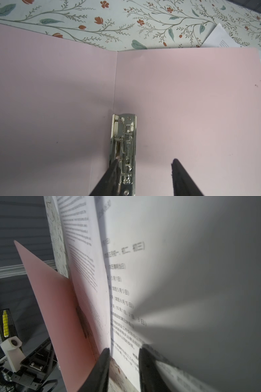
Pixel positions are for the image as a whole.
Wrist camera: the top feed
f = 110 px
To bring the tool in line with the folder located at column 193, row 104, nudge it right.
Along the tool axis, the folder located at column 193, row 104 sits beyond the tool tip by 11.2 centimeters.
